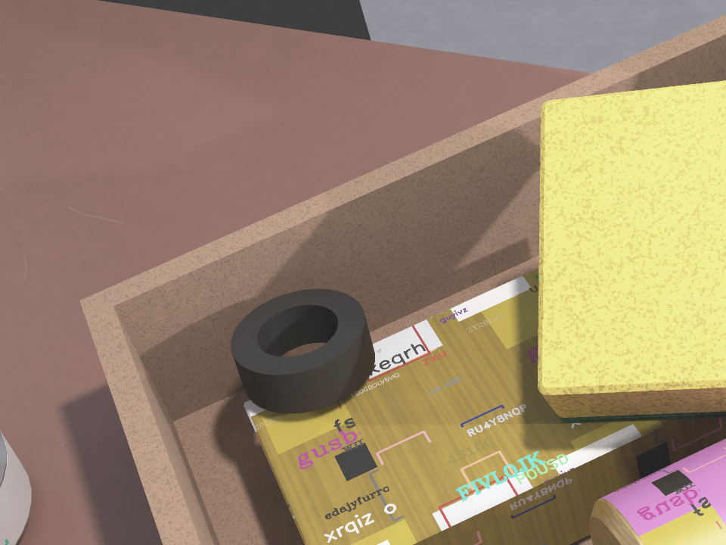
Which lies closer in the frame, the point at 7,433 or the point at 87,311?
the point at 87,311

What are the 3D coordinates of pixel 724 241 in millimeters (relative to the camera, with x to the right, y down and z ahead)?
(120, -10, 485)

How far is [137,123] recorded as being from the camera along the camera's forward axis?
0.791 metres

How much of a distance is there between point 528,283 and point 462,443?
0.082 m

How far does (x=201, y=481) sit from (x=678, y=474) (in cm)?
21.6

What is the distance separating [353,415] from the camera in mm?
548

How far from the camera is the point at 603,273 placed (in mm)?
495

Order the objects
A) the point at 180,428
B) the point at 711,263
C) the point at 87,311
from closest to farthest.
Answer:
1. the point at 711,263
2. the point at 87,311
3. the point at 180,428

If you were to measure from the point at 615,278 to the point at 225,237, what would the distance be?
170mm

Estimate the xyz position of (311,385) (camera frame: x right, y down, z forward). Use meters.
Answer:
(-0.019, 0.042, 0.541)

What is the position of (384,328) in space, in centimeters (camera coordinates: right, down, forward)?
(0.9, 2.4, 63.1)

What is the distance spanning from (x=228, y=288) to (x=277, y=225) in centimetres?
3.2

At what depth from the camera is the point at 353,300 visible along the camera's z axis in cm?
56.7

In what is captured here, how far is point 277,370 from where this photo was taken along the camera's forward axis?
541 mm

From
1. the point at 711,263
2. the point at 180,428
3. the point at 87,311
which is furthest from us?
the point at 180,428

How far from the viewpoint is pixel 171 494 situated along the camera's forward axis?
49.7 centimetres

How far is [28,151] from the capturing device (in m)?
0.797

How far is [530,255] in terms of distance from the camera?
63.8 cm

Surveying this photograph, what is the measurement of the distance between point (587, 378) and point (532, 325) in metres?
0.077

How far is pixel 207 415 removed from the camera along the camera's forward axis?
0.620 m

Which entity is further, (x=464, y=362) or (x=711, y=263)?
(x=464, y=362)

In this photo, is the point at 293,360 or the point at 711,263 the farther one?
the point at 293,360

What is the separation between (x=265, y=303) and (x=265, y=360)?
3.8 cm
